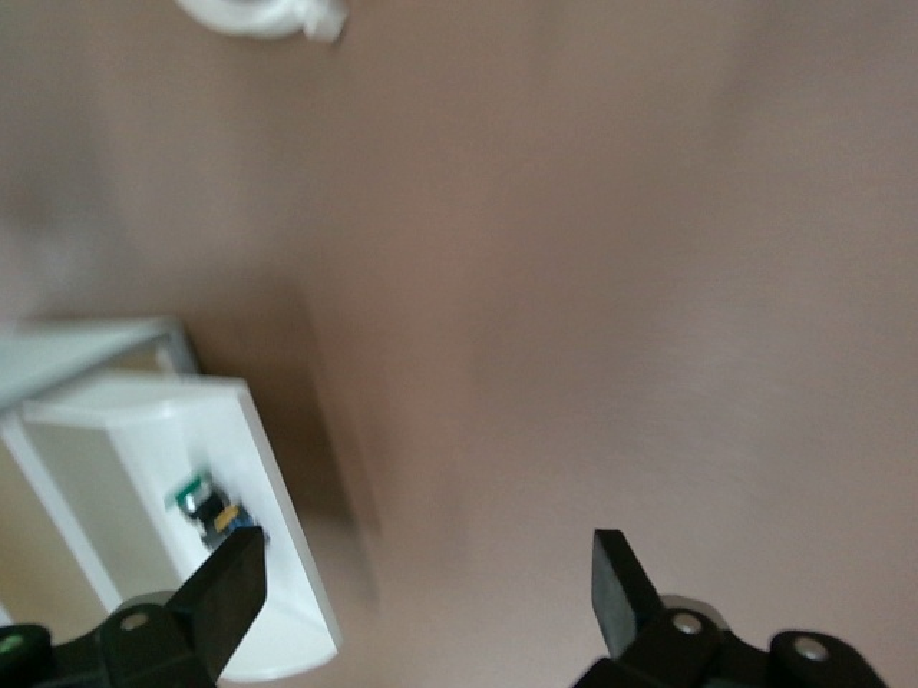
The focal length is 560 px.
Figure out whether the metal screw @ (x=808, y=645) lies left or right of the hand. right
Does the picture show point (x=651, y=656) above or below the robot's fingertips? below
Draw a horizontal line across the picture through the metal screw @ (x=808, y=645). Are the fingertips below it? no
